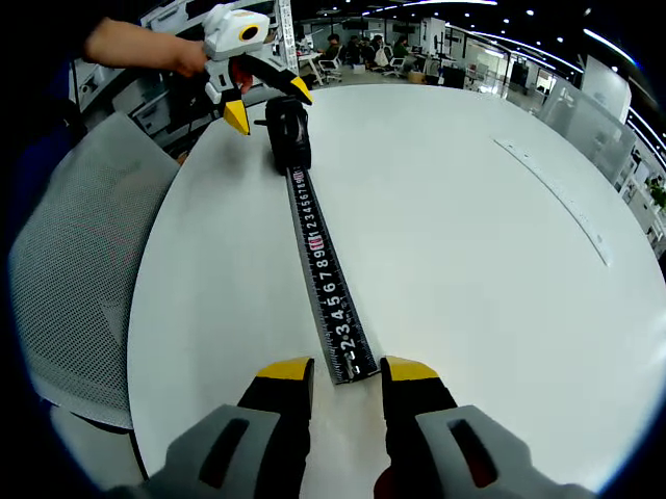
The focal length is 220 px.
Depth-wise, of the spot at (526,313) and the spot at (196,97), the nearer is the spot at (526,313).
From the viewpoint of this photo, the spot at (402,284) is 15.8 centimeters away.
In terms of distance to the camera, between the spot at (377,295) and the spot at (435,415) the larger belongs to the spot at (377,295).
